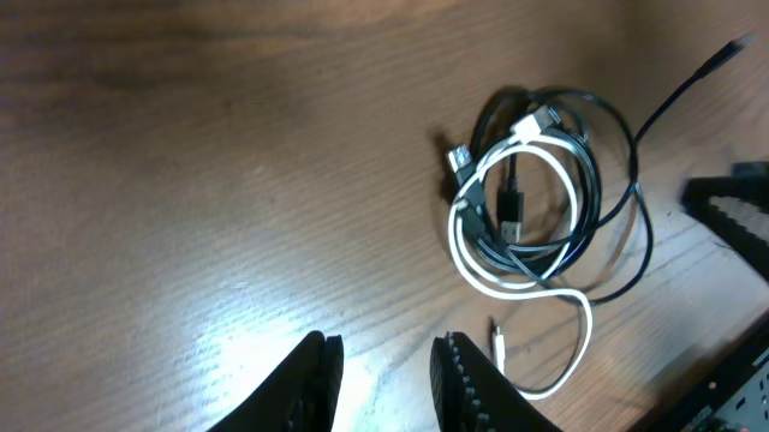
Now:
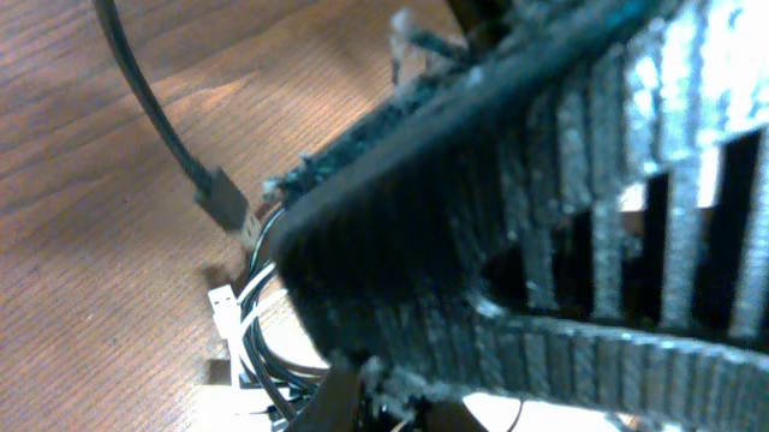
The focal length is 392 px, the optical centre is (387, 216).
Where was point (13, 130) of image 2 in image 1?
out of view
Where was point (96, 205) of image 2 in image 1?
[297, 65]
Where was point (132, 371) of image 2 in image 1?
[279, 235]
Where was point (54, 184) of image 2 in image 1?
[267, 26]
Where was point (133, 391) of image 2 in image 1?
[274, 254]
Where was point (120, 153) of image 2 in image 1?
[332, 22]
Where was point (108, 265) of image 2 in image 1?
[289, 127]
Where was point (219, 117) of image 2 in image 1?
[424, 26]
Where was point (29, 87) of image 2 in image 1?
out of view
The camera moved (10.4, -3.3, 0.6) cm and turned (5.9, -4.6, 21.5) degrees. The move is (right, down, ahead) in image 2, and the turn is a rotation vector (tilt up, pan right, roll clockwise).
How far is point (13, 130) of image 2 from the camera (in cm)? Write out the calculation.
Match in image 1: out of view, so can't triangulate
Estimated depth: about 20.2 cm
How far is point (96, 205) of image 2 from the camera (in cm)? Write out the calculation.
Match in image 1: (297, 65)
Lens distortion: small
Without the rotation = (297, 65) rotated by (-5.9, 4.6, -21.5) degrees = (292, 146)
Parallax in x = 292 - 96 = 196 px
Pixels from centre = 292 - 387 = -95 px
Depth = (focal length * move right - pixels from centre * move ahead) / parallax = (392 * 10.4 - (-95) * 0.6) / 196 = (4076.8 - (-57)) / 196 = 4133.8 / 196 = 21.1 cm
